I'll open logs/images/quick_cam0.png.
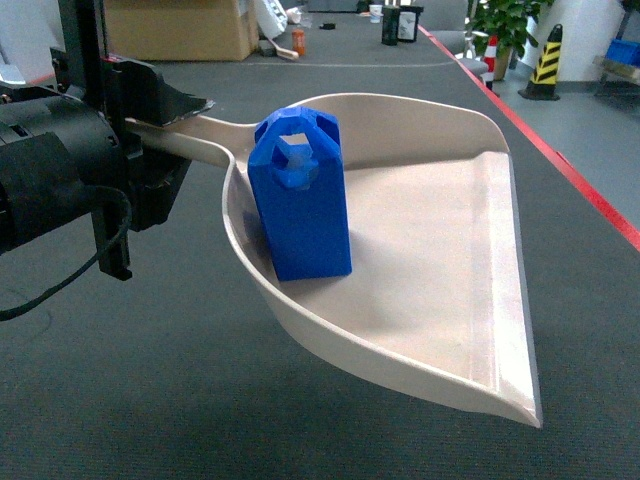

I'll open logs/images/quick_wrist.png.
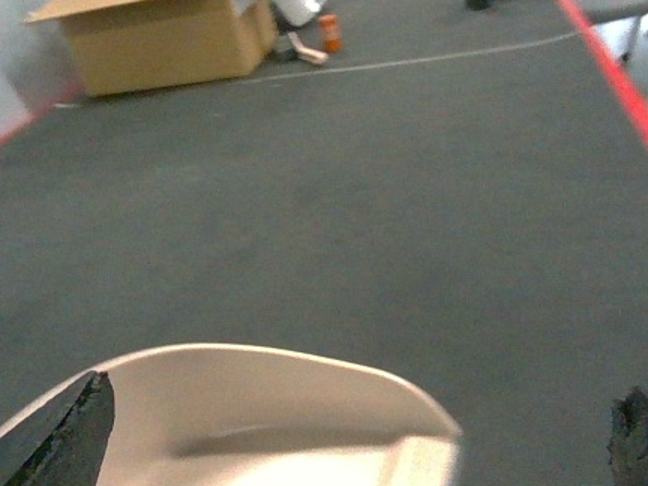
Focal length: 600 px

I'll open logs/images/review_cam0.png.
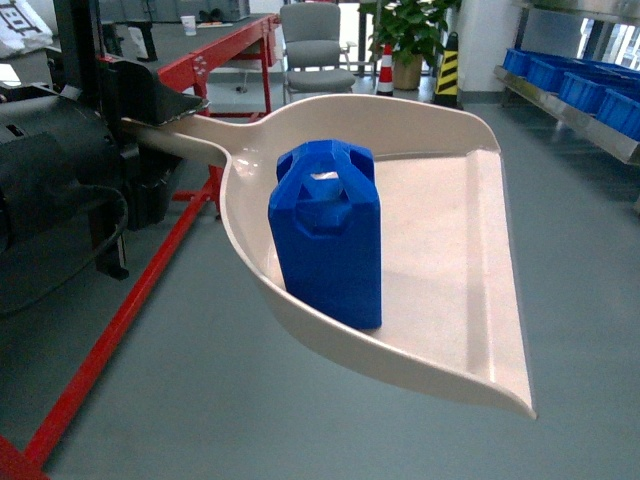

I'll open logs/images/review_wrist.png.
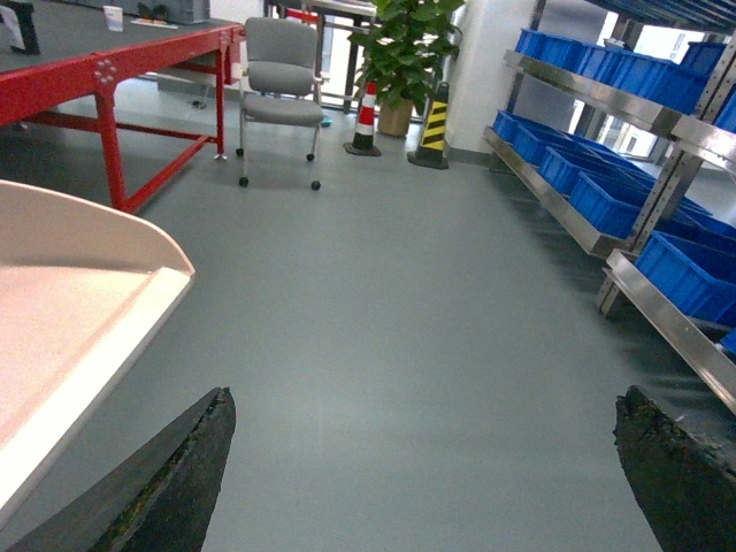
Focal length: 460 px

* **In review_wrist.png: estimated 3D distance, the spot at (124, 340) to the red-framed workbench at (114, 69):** 1802 mm.
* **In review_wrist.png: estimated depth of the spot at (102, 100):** 1605 mm.
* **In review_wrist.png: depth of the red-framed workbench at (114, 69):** 1637 mm.
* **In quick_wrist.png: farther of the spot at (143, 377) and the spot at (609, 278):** The spot at (609, 278).
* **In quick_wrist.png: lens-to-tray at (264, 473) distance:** 262 mm.
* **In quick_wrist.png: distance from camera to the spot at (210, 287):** 698 mm.
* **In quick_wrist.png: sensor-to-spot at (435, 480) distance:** 237 mm.
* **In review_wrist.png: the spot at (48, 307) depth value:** 262 mm.
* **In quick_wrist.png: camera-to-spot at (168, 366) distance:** 254 mm.
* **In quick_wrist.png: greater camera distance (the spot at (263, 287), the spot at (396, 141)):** The spot at (396, 141).
